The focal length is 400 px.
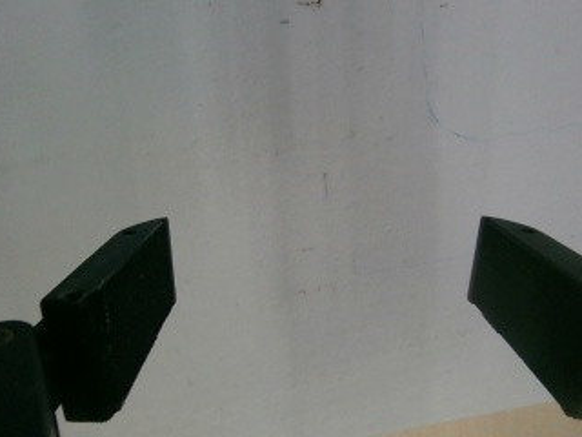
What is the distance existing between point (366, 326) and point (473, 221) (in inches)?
3.71

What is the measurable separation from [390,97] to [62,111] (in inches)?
6.93

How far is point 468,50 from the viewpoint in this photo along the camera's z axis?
0.730 ft

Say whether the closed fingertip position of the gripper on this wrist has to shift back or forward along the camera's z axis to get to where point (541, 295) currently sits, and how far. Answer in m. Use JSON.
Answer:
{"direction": "back", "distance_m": 0.032}

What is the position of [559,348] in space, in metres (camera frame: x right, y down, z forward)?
(0.052, 0.025, 0.076)

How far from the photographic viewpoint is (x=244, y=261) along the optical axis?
23.3cm

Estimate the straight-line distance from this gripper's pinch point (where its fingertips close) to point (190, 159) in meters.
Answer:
0.13

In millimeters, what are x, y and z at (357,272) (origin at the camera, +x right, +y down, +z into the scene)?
(41, 33, 244)

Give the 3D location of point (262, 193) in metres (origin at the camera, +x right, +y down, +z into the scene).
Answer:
(-0.016, -0.014, 0.226)

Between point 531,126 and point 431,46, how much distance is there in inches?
3.14

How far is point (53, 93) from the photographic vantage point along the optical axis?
20.1cm

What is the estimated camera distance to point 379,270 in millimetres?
246

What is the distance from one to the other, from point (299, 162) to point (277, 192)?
0.02 meters

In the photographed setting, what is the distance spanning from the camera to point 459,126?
0.760ft

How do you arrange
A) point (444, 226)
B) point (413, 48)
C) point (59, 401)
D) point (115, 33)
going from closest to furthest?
point (59, 401), point (115, 33), point (413, 48), point (444, 226)

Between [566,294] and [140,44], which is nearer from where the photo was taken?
[566,294]

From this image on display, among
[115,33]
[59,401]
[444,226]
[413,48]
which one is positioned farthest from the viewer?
[444,226]

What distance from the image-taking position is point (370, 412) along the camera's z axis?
269 millimetres

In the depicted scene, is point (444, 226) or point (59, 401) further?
point (444, 226)

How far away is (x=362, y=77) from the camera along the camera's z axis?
219mm

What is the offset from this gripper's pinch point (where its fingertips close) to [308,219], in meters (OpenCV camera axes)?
(0.002, -0.006, 0.120)

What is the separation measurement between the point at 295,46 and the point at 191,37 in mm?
54

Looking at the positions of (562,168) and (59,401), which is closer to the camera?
(59,401)

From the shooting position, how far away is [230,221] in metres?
0.23

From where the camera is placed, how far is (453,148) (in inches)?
9.22

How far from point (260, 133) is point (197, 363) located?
0.476 feet

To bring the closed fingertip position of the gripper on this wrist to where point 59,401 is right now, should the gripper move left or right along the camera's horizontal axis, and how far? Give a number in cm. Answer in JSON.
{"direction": "left", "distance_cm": 4.9}
